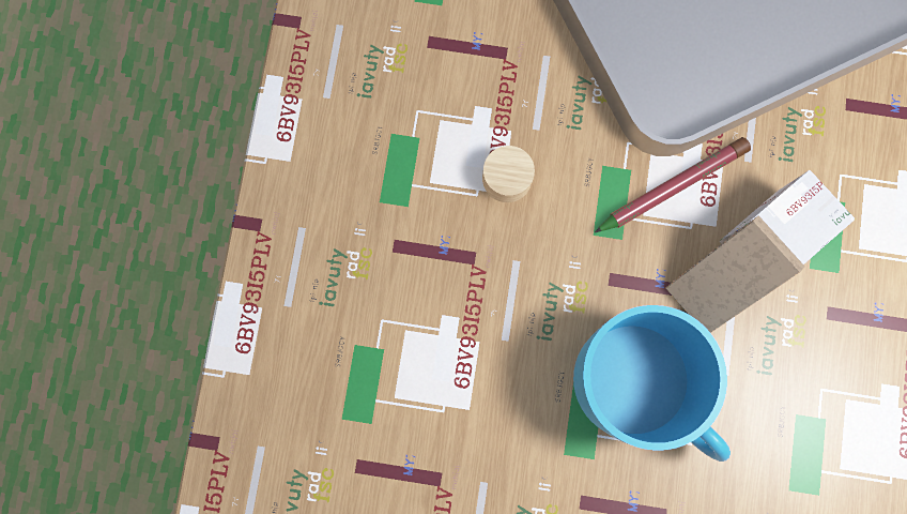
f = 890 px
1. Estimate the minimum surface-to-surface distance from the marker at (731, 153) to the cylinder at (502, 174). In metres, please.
about 0.058 m
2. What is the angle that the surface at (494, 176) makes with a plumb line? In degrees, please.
about 90°
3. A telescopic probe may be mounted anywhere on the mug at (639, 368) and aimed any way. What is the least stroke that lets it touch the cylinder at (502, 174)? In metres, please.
about 0.112 m
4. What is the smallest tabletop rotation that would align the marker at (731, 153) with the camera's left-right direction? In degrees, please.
about 30°
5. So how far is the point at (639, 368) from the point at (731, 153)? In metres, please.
about 0.175 m
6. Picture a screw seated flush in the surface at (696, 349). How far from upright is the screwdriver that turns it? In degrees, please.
about 87°
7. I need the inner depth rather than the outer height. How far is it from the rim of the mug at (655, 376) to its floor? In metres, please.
about 0.070 m
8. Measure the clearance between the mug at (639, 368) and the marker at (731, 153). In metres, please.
about 0.067 m
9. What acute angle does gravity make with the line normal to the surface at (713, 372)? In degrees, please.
about 88°
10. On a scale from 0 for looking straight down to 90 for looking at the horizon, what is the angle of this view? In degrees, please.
about 9°
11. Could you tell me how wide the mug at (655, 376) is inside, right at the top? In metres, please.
about 0.084 m
